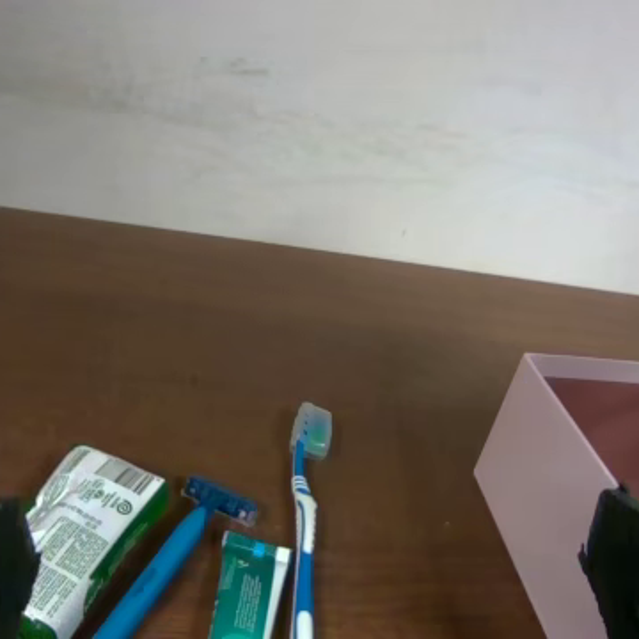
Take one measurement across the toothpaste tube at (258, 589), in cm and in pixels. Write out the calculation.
Real span ≈ 2.8 cm
Edge pixels: (220, 584), (281, 593)
Span in pixels = √((281 - 220)² + (593 - 584)²) = 62 px
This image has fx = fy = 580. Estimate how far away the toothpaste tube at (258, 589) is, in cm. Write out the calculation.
Depth = focal length · real span / span in pixels = 580 · 2.8 / 62 = 26.2 cm
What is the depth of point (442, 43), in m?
0.531
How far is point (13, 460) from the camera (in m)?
0.312
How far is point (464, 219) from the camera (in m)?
0.621
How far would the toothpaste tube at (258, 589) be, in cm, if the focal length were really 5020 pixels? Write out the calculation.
Depth = focal length · real span / span in pixels = 5020 · 2.8 / 62 = 226.7 cm
